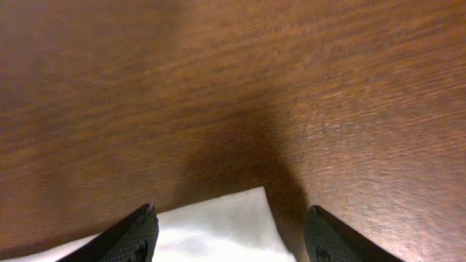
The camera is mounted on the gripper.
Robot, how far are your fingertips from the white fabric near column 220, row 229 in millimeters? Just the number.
19
